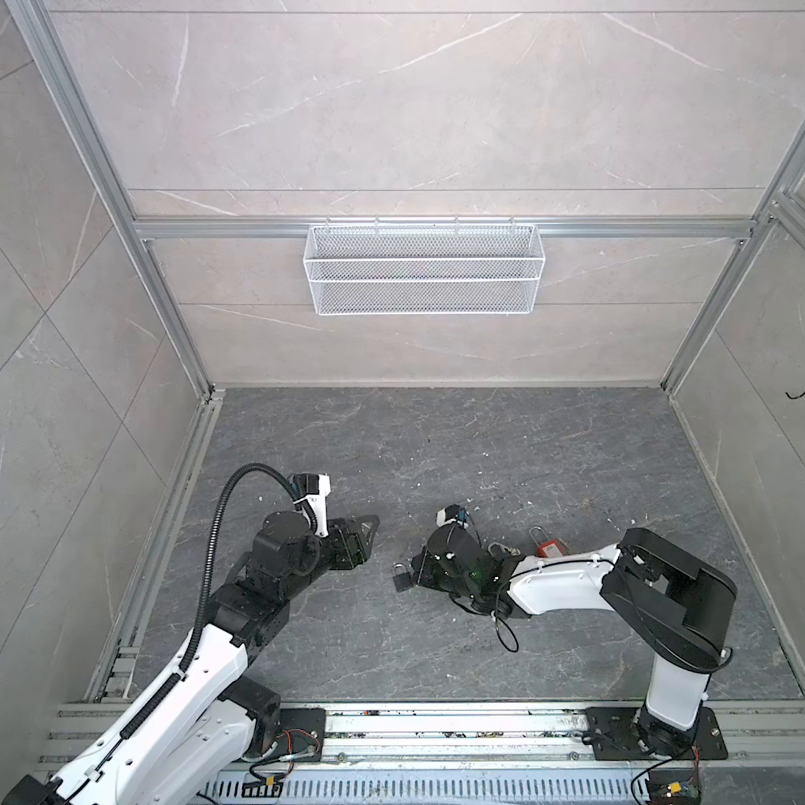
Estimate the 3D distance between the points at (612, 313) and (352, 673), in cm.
91.3
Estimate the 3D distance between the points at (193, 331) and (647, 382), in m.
1.133
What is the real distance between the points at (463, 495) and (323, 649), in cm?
40.0
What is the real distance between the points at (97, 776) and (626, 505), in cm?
94.3
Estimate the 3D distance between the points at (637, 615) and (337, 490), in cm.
67.9
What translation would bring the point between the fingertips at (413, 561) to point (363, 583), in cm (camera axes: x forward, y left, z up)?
-0.9, 9.3, -3.9
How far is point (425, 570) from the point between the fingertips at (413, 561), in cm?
10.6
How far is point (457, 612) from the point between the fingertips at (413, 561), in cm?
11.9
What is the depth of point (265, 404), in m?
1.204
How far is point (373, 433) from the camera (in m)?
1.134
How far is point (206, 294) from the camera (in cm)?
107.1
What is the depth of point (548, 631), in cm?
85.5
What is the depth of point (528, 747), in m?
0.743
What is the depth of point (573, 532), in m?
0.975
